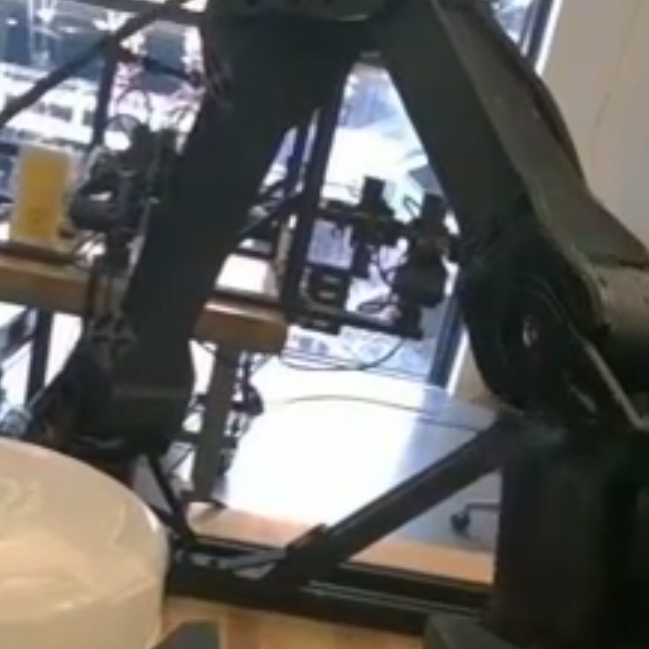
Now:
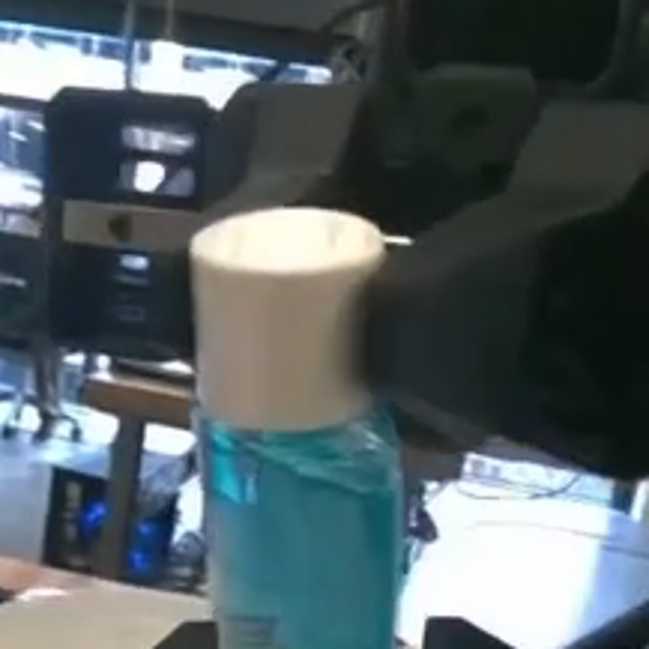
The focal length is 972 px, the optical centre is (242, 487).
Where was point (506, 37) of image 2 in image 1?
moved
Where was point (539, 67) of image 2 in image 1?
out of view
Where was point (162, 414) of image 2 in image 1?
out of view
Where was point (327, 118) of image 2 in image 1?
moved
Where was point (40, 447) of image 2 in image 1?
out of view
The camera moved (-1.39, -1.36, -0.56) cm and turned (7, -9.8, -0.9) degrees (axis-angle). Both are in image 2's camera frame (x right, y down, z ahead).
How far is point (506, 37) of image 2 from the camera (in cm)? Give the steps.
Same point in image 1: it moved, so can't triangulate
Depth by eye ≈ 18.6 cm
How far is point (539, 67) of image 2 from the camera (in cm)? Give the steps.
Same point in image 1: out of view, so can't triangulate
Depth by eye ≈ 18.6 cm
